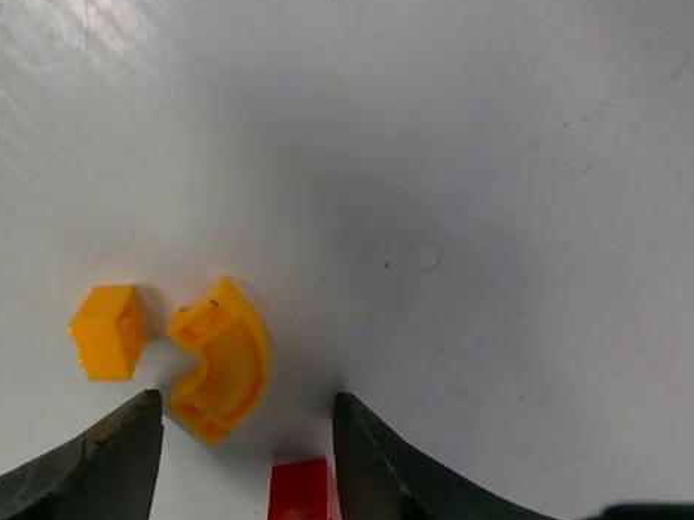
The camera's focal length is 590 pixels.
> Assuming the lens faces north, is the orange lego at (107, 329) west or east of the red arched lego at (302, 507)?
west
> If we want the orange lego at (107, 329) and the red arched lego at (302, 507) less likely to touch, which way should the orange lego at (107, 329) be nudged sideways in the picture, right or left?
left
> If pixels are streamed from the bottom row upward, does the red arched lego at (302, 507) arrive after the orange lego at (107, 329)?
no
